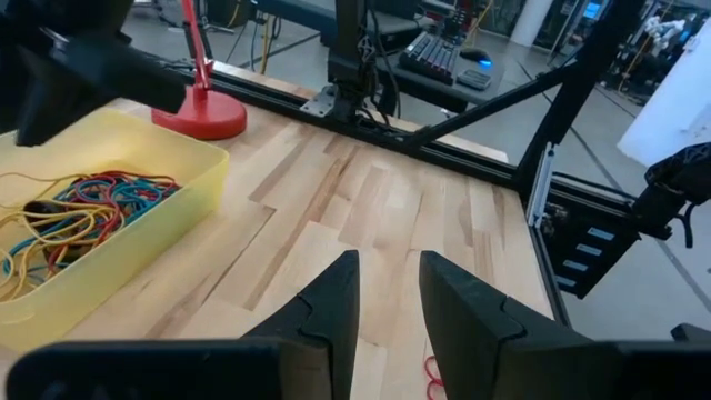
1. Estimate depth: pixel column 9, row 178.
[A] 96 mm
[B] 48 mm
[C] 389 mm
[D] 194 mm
[C]
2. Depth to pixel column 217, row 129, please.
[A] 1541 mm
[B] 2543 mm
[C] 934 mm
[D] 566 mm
[D]
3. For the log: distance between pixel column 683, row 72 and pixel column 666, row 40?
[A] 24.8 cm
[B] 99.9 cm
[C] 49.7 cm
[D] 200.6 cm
[D]
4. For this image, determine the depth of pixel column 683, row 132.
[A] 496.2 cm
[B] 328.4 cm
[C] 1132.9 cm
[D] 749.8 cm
[B]
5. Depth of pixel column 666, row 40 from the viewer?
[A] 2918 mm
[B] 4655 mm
[B]
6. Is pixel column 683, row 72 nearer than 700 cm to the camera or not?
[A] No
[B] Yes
[B]
